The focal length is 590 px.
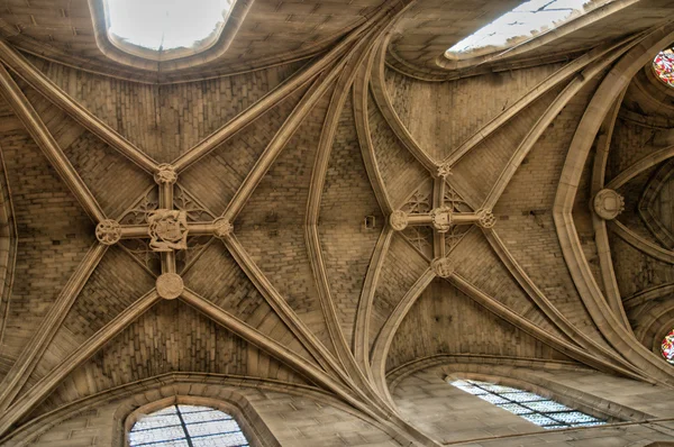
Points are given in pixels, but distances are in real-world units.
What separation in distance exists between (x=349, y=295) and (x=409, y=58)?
5.60 meters

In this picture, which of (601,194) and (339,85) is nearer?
(339,85)

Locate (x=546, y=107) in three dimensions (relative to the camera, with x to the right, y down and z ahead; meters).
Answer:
(5.06, -2.81, 14.14)

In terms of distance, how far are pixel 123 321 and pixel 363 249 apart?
18.9ft

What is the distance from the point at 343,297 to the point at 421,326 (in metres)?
2.40

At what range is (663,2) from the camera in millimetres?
11180

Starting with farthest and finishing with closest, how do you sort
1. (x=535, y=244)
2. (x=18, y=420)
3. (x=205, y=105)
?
(x=535, y=244) → (x=205, y=105) → (x=18, y=420)

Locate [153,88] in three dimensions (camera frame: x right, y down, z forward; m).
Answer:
(-3.71, -2.74, 11.84)

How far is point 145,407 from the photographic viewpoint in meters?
11.6

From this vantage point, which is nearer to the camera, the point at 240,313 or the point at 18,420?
the point at 18,420

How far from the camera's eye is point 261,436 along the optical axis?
10031 mm

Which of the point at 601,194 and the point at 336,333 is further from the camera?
the point at 601,194

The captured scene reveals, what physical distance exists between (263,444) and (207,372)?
142 inches

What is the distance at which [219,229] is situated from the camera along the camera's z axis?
42.7 ft

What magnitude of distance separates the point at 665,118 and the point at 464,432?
10617mm

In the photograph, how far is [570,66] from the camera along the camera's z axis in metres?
13.5

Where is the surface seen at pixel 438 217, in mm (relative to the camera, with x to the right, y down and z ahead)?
(2543, -155, 14641)

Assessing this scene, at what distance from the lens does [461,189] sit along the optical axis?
1511 cm

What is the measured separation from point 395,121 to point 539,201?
5142 millimetres

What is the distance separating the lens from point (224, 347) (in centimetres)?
1316

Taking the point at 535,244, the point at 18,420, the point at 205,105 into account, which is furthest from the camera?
the point at 535,244

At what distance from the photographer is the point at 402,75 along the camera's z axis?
1316cm

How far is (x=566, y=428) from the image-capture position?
33.1 ft
